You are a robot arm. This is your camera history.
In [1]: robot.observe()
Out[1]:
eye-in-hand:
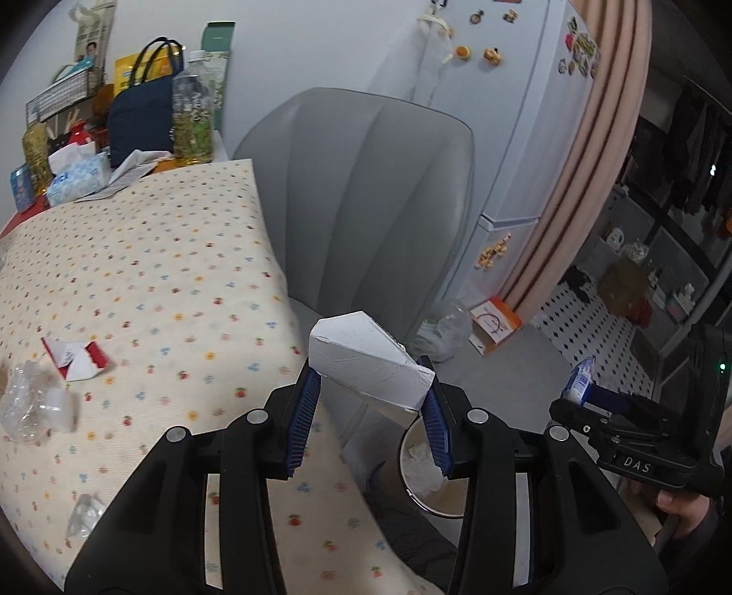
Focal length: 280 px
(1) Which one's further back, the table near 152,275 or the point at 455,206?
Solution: the point at 455,206
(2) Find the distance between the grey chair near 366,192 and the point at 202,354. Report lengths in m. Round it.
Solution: 0.38 m
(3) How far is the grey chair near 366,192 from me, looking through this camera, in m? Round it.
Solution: 0.47 m
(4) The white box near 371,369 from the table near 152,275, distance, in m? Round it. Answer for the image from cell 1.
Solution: 0.24 m
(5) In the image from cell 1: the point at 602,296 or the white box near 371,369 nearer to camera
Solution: the white box near 371,369
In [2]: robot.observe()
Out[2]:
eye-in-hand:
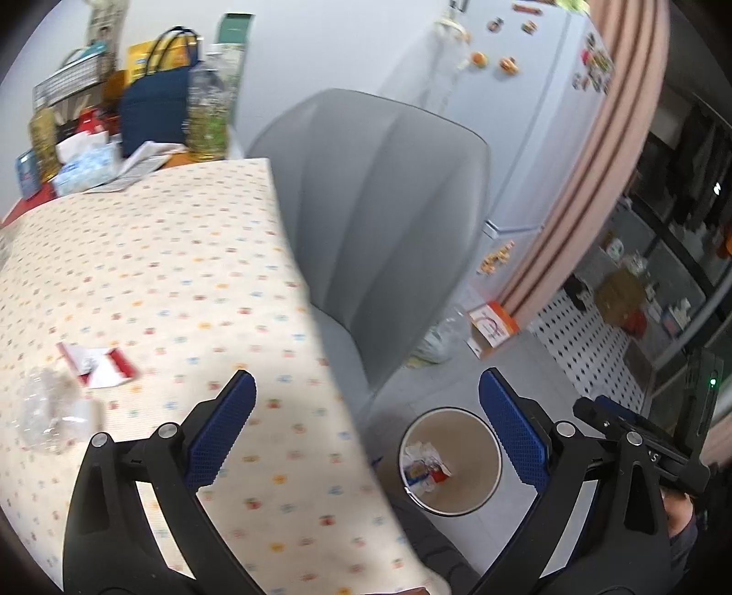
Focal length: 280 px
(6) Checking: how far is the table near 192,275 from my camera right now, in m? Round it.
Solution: 0.24 m
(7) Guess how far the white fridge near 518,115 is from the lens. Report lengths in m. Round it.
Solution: 0.65 m
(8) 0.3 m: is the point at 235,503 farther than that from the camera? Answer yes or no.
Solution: no
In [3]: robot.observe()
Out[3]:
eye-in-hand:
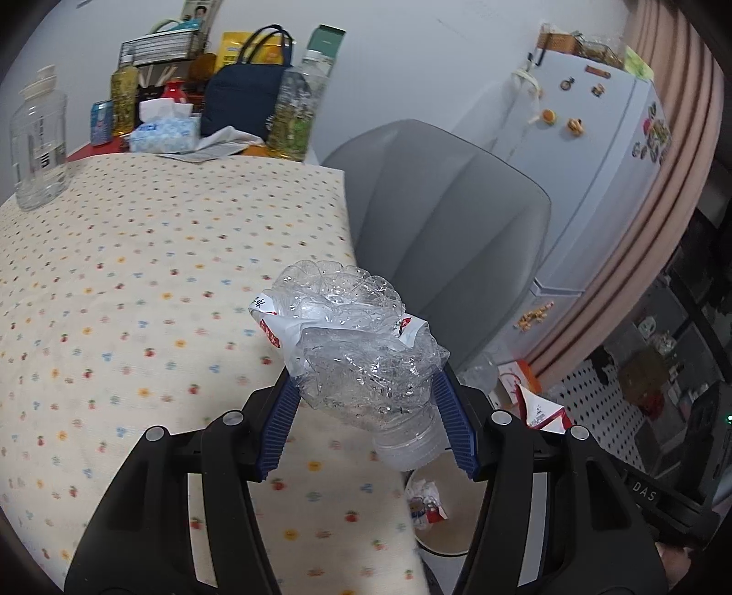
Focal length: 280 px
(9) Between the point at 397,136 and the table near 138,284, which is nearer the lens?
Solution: the table near 138,284
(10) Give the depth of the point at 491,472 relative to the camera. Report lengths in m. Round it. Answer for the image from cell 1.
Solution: 0.05 m
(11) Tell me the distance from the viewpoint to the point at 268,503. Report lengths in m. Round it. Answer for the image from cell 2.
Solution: 0.13 m
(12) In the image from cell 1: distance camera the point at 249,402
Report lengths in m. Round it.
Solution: 0.16 m
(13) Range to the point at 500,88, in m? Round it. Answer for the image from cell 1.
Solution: 0.62 m
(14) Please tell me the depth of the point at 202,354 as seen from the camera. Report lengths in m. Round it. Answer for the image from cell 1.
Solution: 0.18 m
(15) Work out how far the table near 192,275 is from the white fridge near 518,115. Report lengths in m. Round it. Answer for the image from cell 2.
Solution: 0.93 m
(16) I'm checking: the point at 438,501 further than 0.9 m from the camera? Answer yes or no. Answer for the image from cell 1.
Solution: no
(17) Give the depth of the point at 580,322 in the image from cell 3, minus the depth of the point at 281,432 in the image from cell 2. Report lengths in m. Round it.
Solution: 0.84 m
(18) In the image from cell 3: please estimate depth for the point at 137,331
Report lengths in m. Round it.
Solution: 0.16 m
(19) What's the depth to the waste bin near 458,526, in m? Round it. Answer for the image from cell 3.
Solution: 0.47 m
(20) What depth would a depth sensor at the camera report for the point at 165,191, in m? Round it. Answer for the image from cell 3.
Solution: 0.30 m
